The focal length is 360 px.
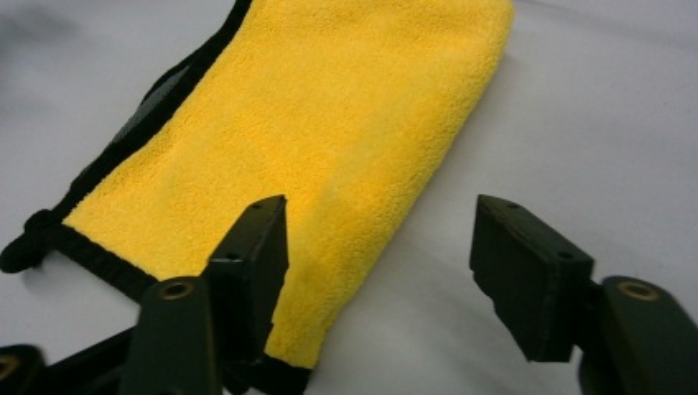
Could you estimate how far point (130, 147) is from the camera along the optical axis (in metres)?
0.180

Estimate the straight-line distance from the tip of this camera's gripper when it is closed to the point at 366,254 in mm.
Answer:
26

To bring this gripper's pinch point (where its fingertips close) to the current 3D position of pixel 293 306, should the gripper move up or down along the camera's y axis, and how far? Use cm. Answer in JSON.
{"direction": "down", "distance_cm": 3.1}

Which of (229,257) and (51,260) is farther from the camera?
(51,260)

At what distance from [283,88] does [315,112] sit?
26 mm

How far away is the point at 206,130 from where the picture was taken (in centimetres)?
17.9

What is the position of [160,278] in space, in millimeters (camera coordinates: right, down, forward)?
(-77, 34, 146)

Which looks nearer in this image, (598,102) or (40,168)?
(598,102)

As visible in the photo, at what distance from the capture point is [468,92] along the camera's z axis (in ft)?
0.502

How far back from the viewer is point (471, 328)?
12.5 centimetres

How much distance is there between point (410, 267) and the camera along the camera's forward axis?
0.140 m

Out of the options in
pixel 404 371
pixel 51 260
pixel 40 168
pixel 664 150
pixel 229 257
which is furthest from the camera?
pixel 40 168

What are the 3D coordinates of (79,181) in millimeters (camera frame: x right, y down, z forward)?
(-134, -8, 177)

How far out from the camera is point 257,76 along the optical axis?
0.614ft

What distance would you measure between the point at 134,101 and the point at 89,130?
0.031 metres

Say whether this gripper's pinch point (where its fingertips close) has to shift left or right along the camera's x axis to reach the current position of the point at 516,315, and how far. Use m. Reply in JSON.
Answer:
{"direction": "right", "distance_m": 0.029}

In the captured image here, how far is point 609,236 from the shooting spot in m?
0.132

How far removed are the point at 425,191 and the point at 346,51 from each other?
83 millimetres

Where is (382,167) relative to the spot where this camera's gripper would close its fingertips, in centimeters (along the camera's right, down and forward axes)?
(0.5, -1.8, 2.9)

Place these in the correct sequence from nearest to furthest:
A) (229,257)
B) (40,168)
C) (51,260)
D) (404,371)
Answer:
(229,257)
(404,371)
(51,260)
(40,168)

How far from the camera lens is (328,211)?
0.139 metres

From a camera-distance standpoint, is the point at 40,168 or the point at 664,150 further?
the point at 40,168

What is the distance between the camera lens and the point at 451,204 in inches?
5.88

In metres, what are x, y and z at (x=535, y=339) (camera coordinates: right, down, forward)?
(0.039, 0.029, 0.073)

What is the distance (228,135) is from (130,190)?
53mm

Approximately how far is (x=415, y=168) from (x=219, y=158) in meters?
0.091

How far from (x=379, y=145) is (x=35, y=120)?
9.23 inches
